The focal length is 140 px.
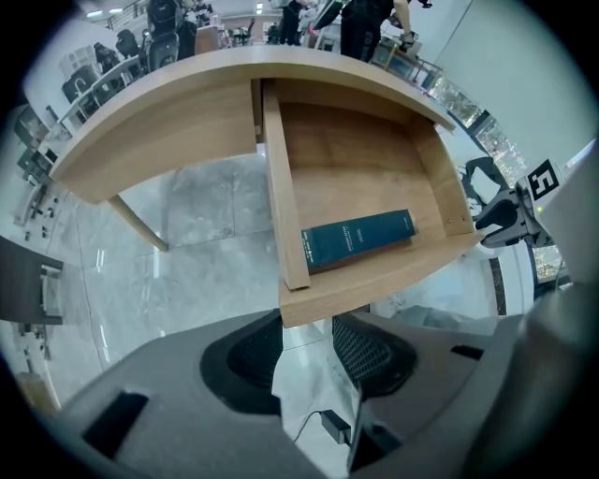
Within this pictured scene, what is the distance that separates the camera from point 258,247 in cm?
46.4

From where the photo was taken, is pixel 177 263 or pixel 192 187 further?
pixel 192 187

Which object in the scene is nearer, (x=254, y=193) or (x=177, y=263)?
(x=177, y=263)

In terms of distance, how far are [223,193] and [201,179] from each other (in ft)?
0.479

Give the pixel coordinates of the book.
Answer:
(357, 239)

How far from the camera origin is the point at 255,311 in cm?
39.8

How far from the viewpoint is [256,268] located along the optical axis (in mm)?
440

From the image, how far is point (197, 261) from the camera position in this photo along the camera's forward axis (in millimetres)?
413

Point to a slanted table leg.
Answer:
[136, 221]

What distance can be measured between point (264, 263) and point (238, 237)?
0.132 m

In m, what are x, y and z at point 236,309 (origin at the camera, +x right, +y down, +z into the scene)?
(-0.211, 0.215, 0.389)

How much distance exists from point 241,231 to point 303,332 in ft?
1.300

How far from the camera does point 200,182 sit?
0.510m

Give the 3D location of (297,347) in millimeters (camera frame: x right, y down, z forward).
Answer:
(-24, 339, 383)

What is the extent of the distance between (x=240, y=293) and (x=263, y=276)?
0.092 metres

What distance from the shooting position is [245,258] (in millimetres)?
446

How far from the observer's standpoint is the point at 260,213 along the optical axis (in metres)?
0.509

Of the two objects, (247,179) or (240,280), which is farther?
(247,179)

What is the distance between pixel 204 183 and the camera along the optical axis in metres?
0.512
